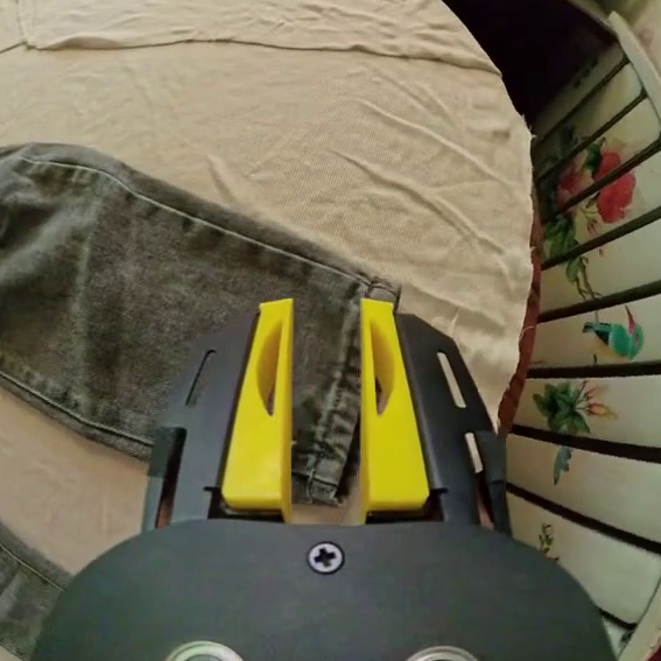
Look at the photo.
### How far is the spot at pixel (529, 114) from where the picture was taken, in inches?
It's 27.9in away.

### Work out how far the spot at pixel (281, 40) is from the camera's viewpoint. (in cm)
Estimated at 22.9cm.

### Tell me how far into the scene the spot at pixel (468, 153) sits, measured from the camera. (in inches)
It's about 9.5in away.

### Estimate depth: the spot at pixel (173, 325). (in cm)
It's roughly 19.1cm from the lens.

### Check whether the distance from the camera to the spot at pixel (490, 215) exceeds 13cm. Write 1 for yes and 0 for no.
1

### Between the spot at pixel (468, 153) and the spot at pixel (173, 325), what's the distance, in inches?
Best guess: 10.6in.

